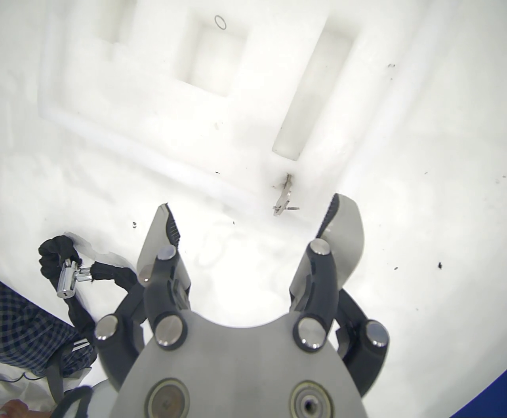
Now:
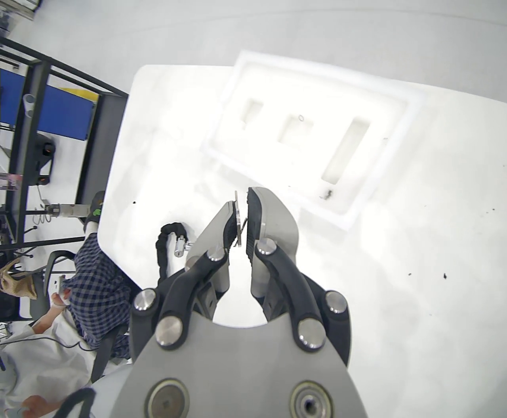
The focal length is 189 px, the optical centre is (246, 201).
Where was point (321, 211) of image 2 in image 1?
[277, 213]
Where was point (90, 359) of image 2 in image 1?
[44, 384]
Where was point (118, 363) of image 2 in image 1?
[79, 375]
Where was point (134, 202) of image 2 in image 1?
out of view
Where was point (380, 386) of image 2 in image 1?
hidden
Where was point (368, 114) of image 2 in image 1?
[355, 10]
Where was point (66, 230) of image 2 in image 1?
out of view
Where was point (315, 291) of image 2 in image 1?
on the gripper
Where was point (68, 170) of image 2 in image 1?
out of view
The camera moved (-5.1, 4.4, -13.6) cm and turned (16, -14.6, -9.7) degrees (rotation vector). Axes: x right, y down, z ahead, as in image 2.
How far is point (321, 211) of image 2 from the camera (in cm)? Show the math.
In image 1: (277, 213)
Lens distortion: small
With the camera's turn undone = (277, 213) rotated by (-16, 14.6, 9.7) degrees = (326, 282)
Disparity in y = 282 - 211 = 71 px
Pixels from centre = 282 - 201 = 81 px
Depth = (focal length * move down - pixels from centre * move ahead) / disparity = (189 * 4.4 - 81 * (-13.6)) / 71 = (831.6 - (-1101.6)) / 71 = 1933.2 / 71 = 27.2 cm
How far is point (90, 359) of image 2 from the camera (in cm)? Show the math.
In image 1: (44, 384)
Lens distortion: too large to triangulate
Depth ≈ 62.9 cm
